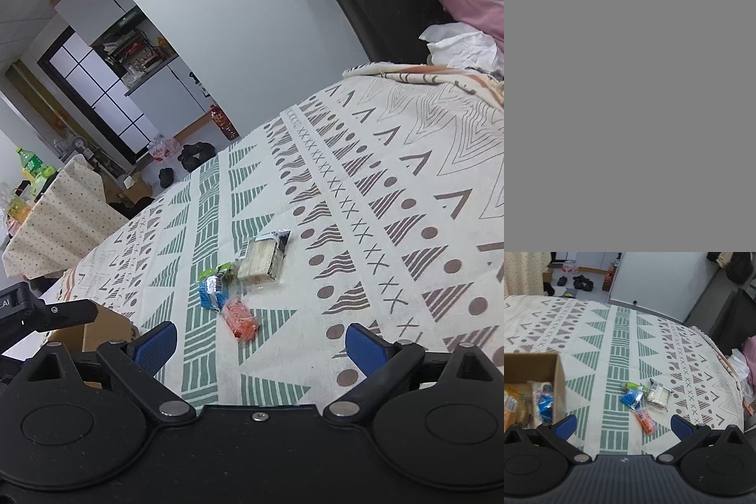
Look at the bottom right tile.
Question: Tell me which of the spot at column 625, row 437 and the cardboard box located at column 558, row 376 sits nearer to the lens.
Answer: the cardboard box located at column 558, row 376

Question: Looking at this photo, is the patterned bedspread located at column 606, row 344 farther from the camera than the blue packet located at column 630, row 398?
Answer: yes

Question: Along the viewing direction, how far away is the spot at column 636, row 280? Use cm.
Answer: 119.6 cm

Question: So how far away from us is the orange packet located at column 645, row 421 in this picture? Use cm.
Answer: 27.4 cm

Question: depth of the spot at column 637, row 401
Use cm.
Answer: 29.0 cm

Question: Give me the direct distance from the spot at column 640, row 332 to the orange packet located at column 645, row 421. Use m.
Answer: 0.317 m

